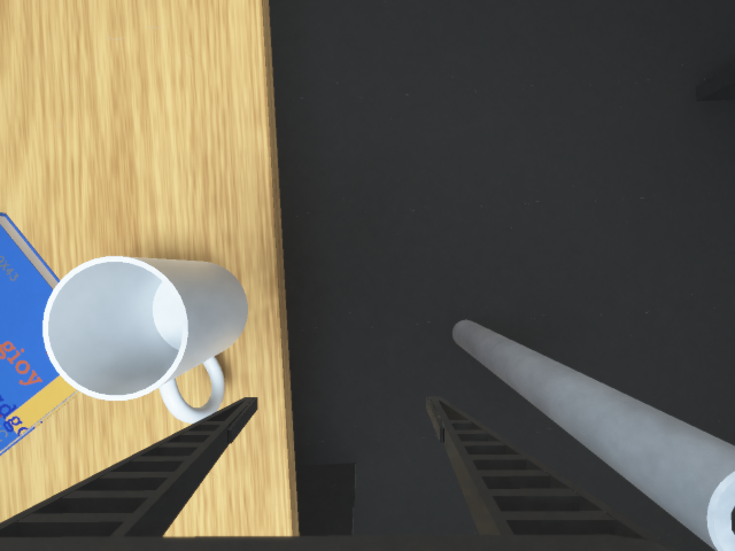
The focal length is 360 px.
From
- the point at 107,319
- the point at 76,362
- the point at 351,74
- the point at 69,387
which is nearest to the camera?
the point at 76,362

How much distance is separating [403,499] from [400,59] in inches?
57.18

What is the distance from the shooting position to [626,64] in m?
1.167

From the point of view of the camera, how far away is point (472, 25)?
3.815ft

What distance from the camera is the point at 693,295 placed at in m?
1.177

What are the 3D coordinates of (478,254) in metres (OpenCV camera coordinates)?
(0.365, -0.070, 1.172)

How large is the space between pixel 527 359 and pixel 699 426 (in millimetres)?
1009

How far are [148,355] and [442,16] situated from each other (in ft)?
4.380

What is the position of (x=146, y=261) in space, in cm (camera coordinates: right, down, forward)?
(-13.1, -0.9, 21.1)

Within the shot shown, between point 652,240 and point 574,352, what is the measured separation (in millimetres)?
451

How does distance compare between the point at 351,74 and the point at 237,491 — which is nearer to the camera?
the point at 237,491

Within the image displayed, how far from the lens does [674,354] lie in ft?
3.869

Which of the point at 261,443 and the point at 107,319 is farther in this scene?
the point at 261,443

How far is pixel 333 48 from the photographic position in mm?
1162

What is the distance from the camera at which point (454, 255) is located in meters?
1.172

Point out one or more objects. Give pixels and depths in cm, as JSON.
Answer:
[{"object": "mug", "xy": [140, 327], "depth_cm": 28.7}]

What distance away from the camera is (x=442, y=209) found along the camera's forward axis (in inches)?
46.06

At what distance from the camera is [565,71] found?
1.166 metres
